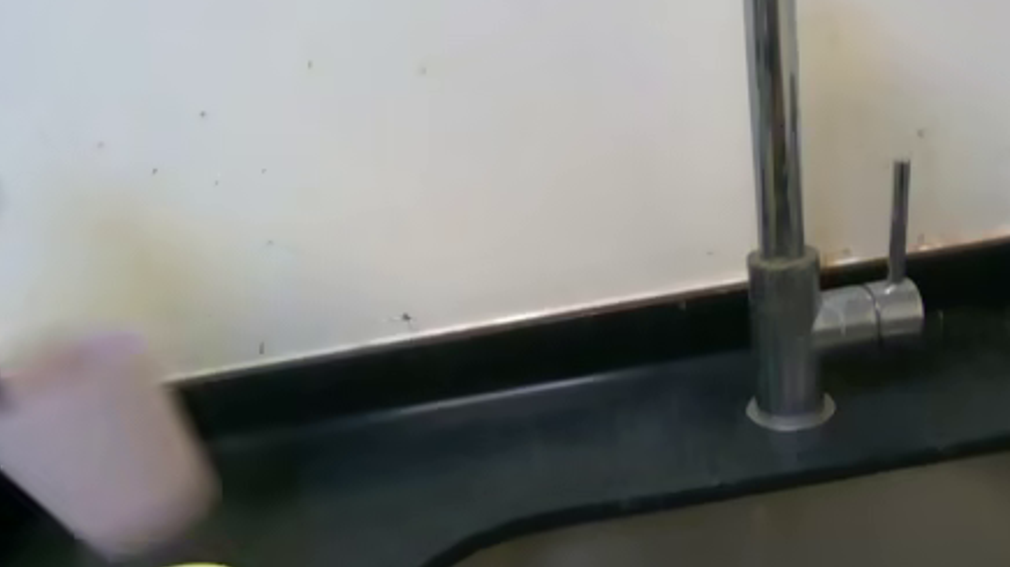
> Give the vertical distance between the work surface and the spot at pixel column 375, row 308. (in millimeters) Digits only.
71
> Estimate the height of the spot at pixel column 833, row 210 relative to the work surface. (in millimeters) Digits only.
82
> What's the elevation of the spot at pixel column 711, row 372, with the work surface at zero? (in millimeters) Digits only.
0
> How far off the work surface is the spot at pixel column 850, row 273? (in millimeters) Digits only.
46
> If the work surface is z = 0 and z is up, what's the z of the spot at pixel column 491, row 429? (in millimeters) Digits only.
0
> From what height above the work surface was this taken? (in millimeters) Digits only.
249
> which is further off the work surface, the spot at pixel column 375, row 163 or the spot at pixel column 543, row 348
spot at pixel column 375, row 163
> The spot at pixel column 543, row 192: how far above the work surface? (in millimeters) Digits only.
127
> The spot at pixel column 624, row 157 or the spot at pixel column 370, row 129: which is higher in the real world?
spot at pixel column 370, row 129
